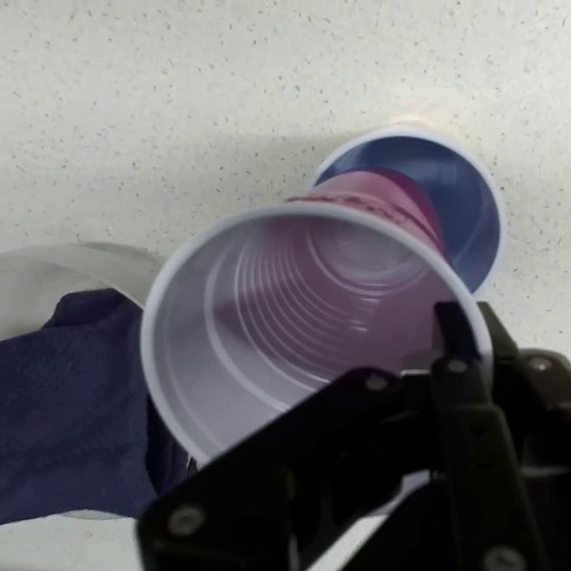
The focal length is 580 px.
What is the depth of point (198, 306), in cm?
18.4
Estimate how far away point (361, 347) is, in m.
0.228
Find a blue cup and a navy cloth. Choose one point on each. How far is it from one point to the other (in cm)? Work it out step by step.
Blue cup: pixel (408, 149), depth ≈ 35.5 cm
Navy cloth: pixel (53, 442), depth ≈ 37.4 cm
Gap across the image ≈ 29.2 cm
Depth gap = 37.4 - 35.5 = 1.9 cm
Distance = √(gap across the image² + depth gap²) = √(29.2² + 1.9²) = 29.3 cm
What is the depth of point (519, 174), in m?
0.370
